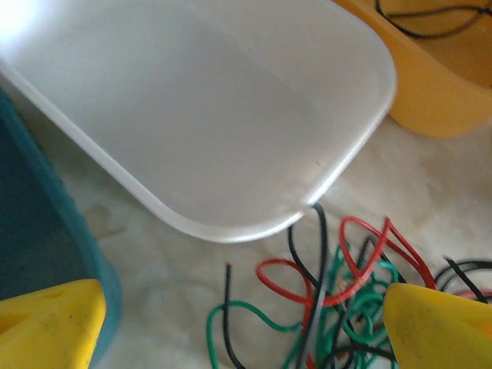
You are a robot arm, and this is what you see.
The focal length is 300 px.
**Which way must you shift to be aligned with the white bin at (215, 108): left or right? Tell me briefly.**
Left, I think.

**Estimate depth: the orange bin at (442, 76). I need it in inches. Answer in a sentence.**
It's about 6.8 inches away.

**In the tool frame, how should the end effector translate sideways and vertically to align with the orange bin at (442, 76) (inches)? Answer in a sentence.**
Move 4.5 inches to the right and 2.1 inches up.

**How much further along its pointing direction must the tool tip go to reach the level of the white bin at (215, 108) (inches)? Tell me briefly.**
Roughly 6.2 inches ahead of the tips.

